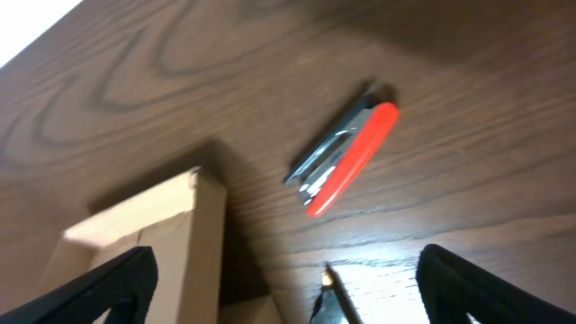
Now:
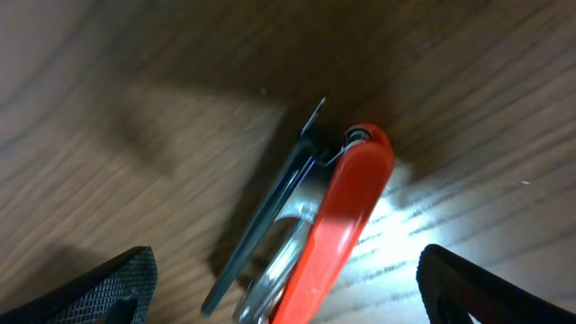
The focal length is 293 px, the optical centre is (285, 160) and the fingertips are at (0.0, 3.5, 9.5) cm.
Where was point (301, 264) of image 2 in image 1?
[342, 159]
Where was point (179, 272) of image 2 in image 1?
[270, 168]
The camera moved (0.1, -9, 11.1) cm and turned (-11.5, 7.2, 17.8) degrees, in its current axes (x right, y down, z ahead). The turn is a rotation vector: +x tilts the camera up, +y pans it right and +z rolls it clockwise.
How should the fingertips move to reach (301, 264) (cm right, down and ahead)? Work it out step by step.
In image 1: (342, 159)
Lens distortion: small
Corrected for the turn = (342, 159) rotated by (11.5, -7.2, -17.8) degrees = (294, 89)
Shift in y = 89 - 264 = -175 px
Pixels from centre = 89 - 160 = -71 px
Depth = (focal length * move down - pixels from centre * move ahead) / shift = (293 * (-9) - (-71) * 11.1) / (-175) = (-2637 - (-788.1)) / (-175) = -1848.9 / (-175) = 10.6 cm
Right of the camera = (x - centre x) * depth / focal length = (301 - 285) * 10.6 / 293 = 0.6 cm
Down from the camera = (y - centre y) * depth / focal length = (264 - 160) * 10.6 / 293 = 3.8 cm
Offset = (right, down, depth) - fingertips = (0.6, 3.8, 10.6) - (0.0, 3.5, 9.5) = (0.6, 0.3, 1.1) cm
Between the fingers? maybe
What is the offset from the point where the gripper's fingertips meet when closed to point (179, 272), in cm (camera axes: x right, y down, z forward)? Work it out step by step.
In image 1: (270, 168)
Lens distortion: small
Corrected for the turn = (270, 168) rotated by (11.5, -7.2, -17.8) degrees = (227, 119)
Shift in y = 119 - 272 = -153 px
Pixels from centre = 119 - 160 = -41 px
Depth = (focal length * move down - pixels from centre * move ahead) / shift = (293 * (-9) - (-41) * 11.1) / (-153) = (-2637 - (-455.1)) / (-153) = -2181.9 / (-153) = 14.3 cm
Right of the camera = (x - centre x) * depth / focal length = (179 - 285) * 14.3 / 293 = -5.2 cm
Down from the camera = (y - centre y) * depth / focal length = (272 - 160) * 14.3 / 293 = 5.5 cm
Offset = (right, down, depth) - fingertips = (-5.2, 5.5, 14.3) - (0.0, 3.5, 9.5) = (-5.2, 2.0, 4.8) cm
Between the fingers? no
